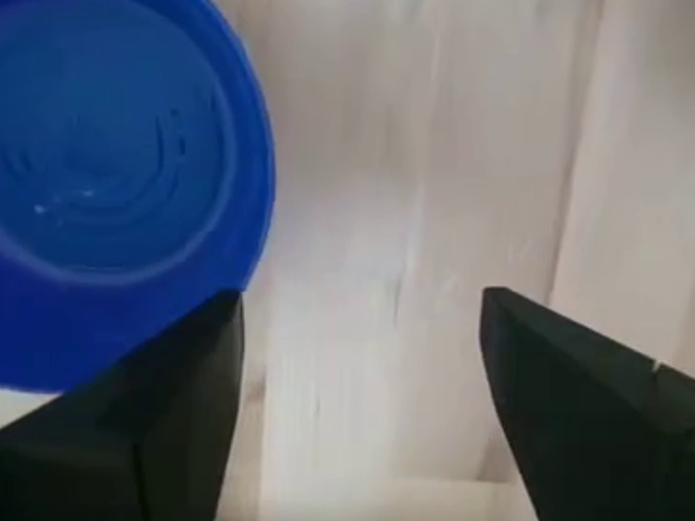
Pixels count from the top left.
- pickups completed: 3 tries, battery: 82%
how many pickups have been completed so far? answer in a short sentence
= 3 tries have been completed.
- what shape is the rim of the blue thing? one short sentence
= the rim looks round.
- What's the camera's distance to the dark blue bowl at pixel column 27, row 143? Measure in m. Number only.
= 0.186
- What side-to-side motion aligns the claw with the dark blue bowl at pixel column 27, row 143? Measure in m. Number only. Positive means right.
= -0.097
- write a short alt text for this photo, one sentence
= a gripper hovers over a pale wooden surface with a blue dish at the upper left.
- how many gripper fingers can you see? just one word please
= two
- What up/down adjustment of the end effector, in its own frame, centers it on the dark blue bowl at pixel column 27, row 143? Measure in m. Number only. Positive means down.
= -0.012
